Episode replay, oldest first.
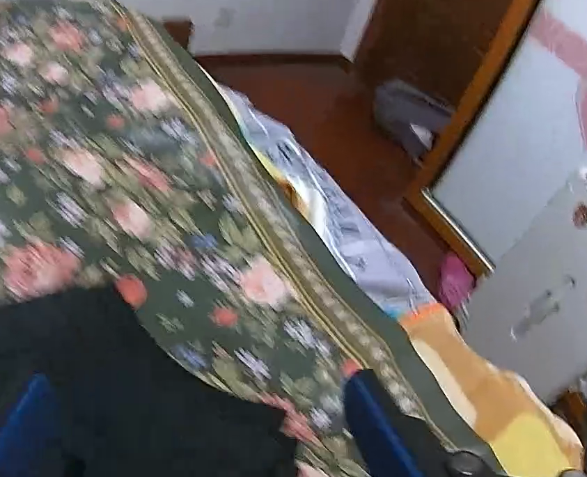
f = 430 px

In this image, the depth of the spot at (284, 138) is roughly 56.4 centimetres.
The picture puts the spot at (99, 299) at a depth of 25.8 centimetres.
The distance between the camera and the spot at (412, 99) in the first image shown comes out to 174.6 centimetres.
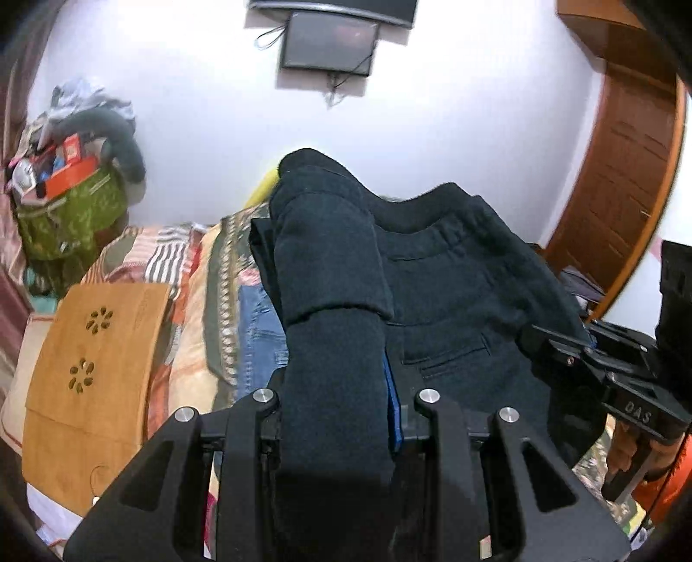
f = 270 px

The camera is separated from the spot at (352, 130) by 116.4 centimetres.
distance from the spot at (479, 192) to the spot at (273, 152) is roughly 130.8 centimetres
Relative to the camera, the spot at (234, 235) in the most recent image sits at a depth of 56.9 centimetres.
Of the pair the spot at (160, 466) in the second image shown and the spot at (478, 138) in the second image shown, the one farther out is the spot at (478, 138) in the second image shown.
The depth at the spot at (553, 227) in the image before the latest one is 87.8 centimetres.
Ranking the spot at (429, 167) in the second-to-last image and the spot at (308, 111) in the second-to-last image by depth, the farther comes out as the spot at (308, 111) in the second-to-last image.
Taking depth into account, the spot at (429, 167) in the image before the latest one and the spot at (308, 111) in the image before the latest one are 65.2 centimetres apart.
